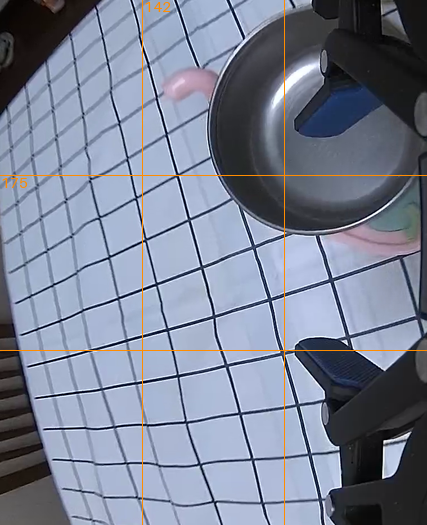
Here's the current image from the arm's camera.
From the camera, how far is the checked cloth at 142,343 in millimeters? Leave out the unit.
347

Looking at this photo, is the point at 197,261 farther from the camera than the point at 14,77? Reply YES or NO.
NO

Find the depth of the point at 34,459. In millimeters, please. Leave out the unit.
943

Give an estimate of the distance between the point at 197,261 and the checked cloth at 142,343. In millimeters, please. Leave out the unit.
89

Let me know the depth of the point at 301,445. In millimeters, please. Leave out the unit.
269

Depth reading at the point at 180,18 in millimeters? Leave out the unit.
327

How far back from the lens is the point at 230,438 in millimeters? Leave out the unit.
300

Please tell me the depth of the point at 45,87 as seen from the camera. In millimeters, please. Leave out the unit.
439

